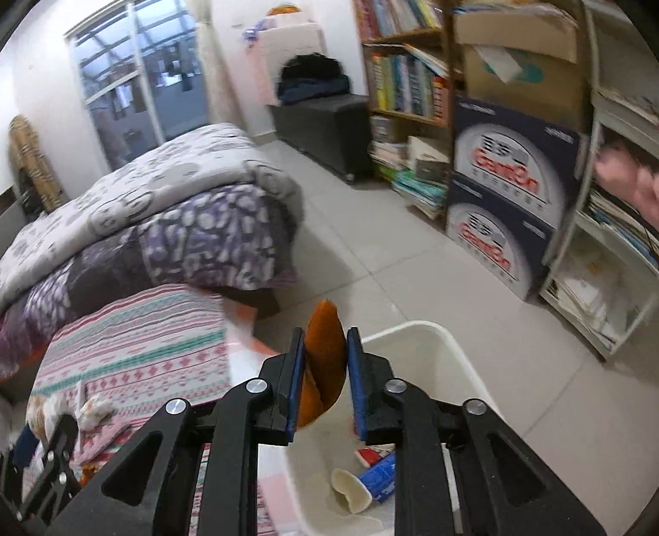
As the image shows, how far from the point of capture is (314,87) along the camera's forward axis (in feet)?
4.67

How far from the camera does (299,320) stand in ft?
2.24

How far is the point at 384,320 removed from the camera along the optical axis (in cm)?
64.5

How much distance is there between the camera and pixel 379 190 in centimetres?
115.5

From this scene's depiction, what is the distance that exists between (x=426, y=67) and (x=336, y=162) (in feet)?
2.26

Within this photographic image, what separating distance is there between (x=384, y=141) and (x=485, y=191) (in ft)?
1.79

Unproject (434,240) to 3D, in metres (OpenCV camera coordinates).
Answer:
(0.357, -0.094, 0.843)

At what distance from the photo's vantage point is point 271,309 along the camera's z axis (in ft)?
2.27

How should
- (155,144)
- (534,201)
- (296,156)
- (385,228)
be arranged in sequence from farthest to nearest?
1. (155,144)
2. (296,156)
3. (385,228)
4. (534,201)

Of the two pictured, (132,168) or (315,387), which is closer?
(315,387)

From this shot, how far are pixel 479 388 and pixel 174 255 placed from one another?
54.7 cm

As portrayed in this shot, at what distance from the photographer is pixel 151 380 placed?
286 mm

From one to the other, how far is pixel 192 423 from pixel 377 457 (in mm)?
422

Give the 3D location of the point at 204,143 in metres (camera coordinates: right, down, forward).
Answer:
(-0.496, -0.500, 0.884)

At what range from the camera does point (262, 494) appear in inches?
7.04

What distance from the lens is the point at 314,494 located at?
0.28 meters

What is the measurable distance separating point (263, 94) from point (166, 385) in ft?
7.51

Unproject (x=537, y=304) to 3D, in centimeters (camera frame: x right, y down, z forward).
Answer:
(58.9, 10.0, 57.2)

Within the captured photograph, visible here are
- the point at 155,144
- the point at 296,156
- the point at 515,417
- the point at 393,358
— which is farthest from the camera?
the point at 155,144

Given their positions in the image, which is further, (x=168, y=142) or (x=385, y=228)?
(x=168, y=142)

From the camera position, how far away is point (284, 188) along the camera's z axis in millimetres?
609

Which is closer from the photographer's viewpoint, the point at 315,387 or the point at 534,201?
the point at 315,387

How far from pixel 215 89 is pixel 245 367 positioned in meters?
2.34
